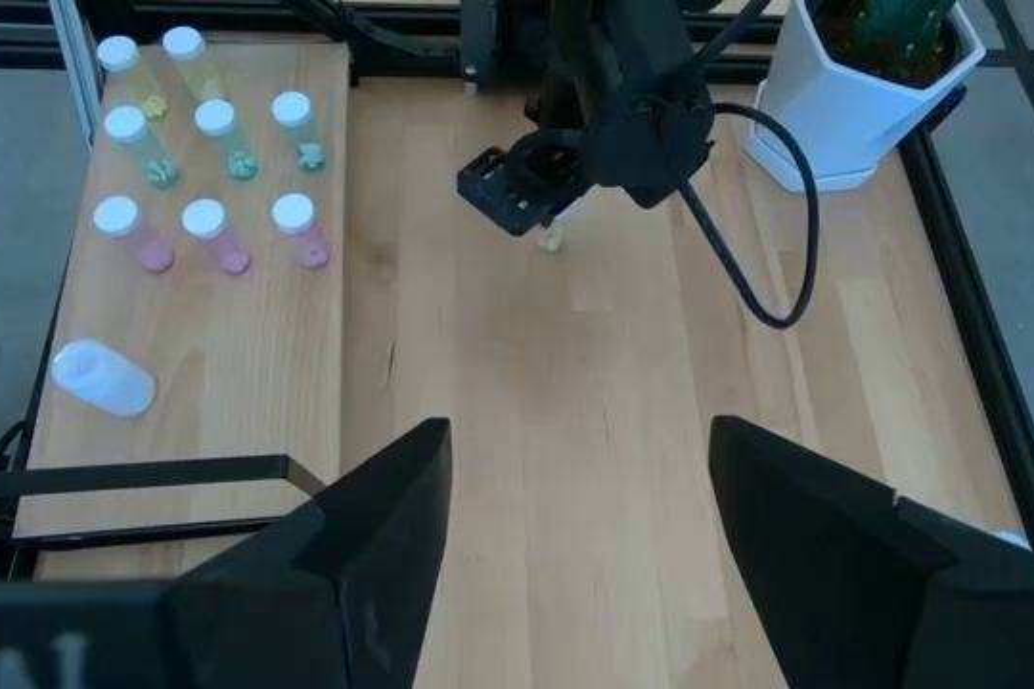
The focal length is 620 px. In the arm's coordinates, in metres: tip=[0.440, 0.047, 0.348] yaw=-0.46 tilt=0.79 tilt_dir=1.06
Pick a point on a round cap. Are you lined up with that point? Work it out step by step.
Round cap: at (203, 219)
Spot straight below the gripper: (513, 580)
Gap right in the image: about -0.207 m
Gap up in the image: about 0.210 m
Image right, in the arm's axes = (cos(yaw), sin(yaw)) = (cos(-0.46), sin(-0.46)) = (0.896, -0.444)
Image up, in the arm's axes = (-sin(yaw), cos(yaw)) = (0.444, 0.896)
Move = gap right * image right + gap up * image up = -0.207 * (0.896, -0.444) + 0.210 * (0.444, 0.896) = (-0.092, 0.280) m
Target = tip + move = (0.440, 0.047) + (-0.092, 0.280) = (0.348, 0.327) m
Distance to move = sqrt((-0.092)^2 + 0.280^2) = 0.295 m
Lined up (within 0.02 m)? 0.295 >= 0.02, so no
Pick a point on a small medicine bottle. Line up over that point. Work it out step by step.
Small medicine bottle: at (215, 113)
Spot straight below the gripper: (513, 580)
Gap right in the image: about -0.219 m
Gap up in the image: about 0.303 m
Image right, in the arm's axes = (cos(yaw), sin(yaw)) = (cos(-0.46), sin(-0.46)) = (0.896, -0.444)
Image up, in the arm's axes = (-sin(yaw), cos(yaw)) = (0.444, 0.896)
Move = gap right * image right + gap up * image up = -0.219 * (0.896, -0.444) + 0.303 * (0.444, 0.896) = (-0.062, 0.369) m
Target = tip + move = (0.440, 0.047) + (-0.062, 0.369) = (0.378, 0.416) m
Distance to move = sqrt((-0.062)^2 + 0.369^2) = 0.374 m
Lined up before the move (within 0.02 m)? 0.374 >= 0.02, so no
